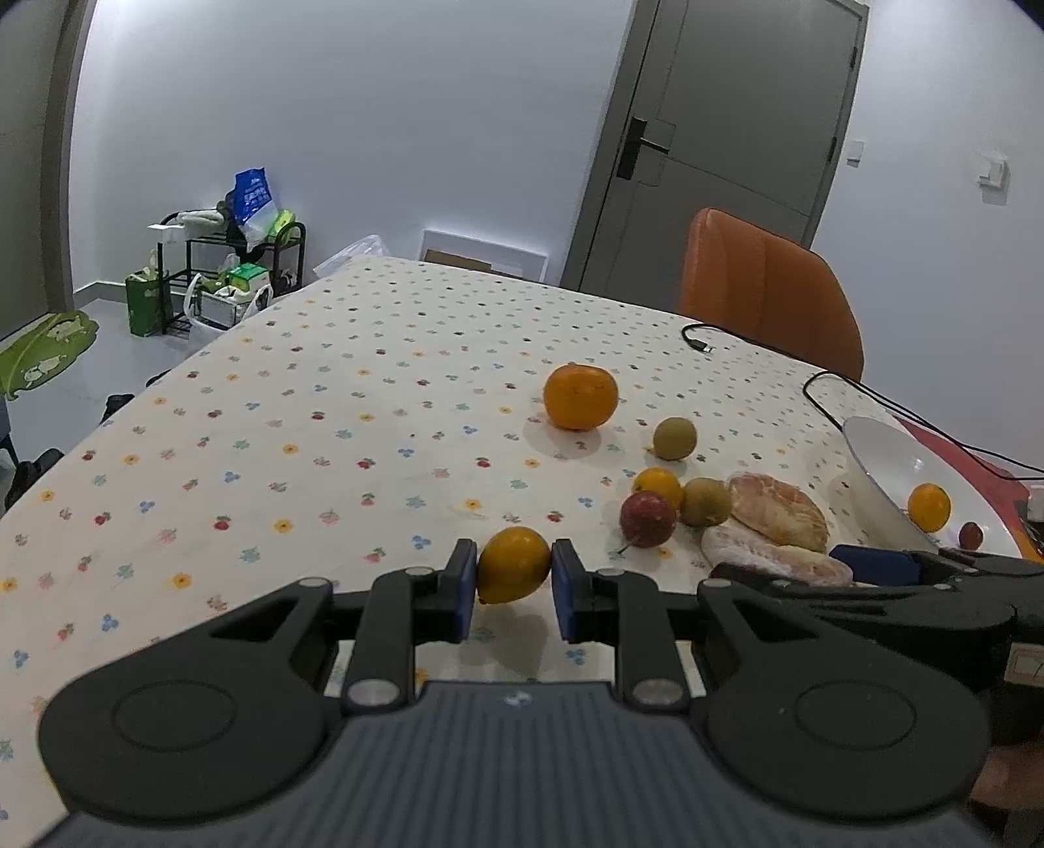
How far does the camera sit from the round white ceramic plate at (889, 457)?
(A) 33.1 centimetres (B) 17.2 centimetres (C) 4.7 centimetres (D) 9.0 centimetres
(A)
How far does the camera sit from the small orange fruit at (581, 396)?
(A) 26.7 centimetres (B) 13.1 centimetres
(A)
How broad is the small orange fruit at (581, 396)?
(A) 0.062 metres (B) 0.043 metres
(B)
